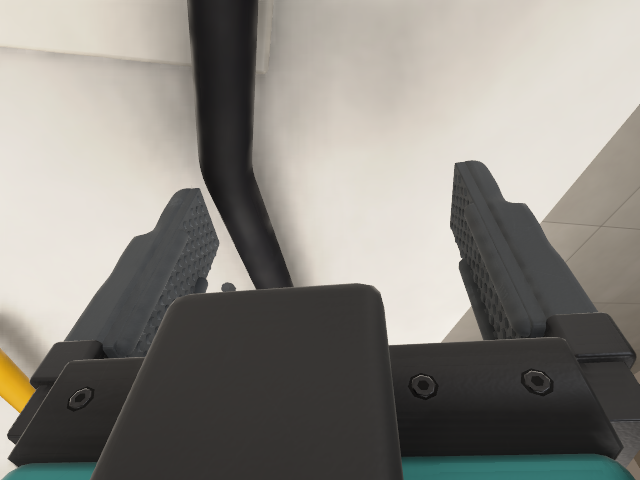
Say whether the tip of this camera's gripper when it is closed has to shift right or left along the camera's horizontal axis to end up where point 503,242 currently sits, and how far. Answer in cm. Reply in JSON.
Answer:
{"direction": "right", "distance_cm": 4.6}

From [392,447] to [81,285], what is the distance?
0.267m

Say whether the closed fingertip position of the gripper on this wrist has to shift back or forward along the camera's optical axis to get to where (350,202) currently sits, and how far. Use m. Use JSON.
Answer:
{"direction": "forward", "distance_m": 0.075}

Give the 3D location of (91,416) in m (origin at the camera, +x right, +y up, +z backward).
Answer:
(-0.040, -0.031, -0.070)

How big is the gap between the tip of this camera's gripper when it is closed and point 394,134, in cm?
7.0

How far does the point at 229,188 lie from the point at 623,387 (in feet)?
0.464

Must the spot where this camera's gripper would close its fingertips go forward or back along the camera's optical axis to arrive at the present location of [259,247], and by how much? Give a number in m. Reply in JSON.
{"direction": "forward", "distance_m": 0.040}

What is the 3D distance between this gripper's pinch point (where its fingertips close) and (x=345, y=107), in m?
0.058

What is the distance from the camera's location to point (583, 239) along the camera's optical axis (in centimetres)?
161.2

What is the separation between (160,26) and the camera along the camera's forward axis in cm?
14.9

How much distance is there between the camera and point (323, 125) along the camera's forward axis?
0.194 metres

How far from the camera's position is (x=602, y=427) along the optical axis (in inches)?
2.26

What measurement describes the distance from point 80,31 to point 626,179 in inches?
66.80

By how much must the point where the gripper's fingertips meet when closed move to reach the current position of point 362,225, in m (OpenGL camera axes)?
(0.023, -0.004, -0.091)

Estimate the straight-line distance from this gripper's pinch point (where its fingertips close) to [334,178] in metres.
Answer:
0.064

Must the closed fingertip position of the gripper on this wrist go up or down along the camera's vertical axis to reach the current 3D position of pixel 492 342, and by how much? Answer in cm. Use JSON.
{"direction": "down", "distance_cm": 3.1}

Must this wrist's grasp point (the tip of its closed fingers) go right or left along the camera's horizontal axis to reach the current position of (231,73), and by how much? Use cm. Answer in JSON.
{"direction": "left", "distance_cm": 3.2}

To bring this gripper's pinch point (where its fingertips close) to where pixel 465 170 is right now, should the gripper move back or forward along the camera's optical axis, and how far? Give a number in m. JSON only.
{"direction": "back", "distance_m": 0.020}

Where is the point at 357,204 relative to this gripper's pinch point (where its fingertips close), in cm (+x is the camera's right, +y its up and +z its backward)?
(1.9, 0.7, -7.7)

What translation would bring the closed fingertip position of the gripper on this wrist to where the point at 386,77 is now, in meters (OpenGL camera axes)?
(0.027, 0.060, -0.023)
